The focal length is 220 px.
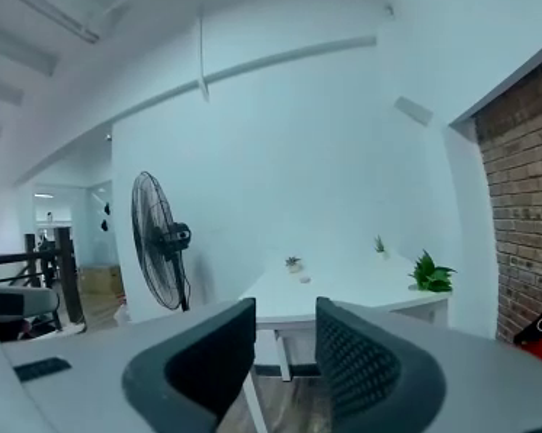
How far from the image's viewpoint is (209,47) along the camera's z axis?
1329mm

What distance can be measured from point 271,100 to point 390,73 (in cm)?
76.9

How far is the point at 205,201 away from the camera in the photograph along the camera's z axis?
4.675 ft

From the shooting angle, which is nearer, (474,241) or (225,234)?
(474,241)

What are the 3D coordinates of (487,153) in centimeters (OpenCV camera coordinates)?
(107.8, -28.9, 77.2)

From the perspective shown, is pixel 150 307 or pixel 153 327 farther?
pixel 150 307

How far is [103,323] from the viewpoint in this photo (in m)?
2.48

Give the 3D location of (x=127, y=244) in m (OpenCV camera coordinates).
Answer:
(-1.156, 0.246, 1.625)

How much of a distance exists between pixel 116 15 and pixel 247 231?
9.543 ft

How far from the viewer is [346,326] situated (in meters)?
0.08

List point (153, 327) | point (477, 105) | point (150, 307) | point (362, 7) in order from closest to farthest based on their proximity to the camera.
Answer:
point (153, 327) → point (477, 105) → point (362, 7) → point (150, 307)

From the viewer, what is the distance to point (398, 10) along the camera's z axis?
0.89 m

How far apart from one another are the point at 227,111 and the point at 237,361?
1.52 meters

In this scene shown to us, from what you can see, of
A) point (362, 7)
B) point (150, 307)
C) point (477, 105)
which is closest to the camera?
point (477, 105)

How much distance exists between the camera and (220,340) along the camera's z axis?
0.08 m

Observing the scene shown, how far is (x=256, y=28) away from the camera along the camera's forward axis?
122.8 cm

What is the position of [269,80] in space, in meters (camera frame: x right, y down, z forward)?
(-0.021, -0.892, 1.283)

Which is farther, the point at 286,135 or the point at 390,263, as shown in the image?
the point at 286,135

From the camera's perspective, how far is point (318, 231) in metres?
1.24

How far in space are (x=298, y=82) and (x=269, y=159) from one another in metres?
0.54

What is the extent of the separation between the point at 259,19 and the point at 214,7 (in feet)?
1.60

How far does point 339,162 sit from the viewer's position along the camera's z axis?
1.20 metres

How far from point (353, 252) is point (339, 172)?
1.531ft
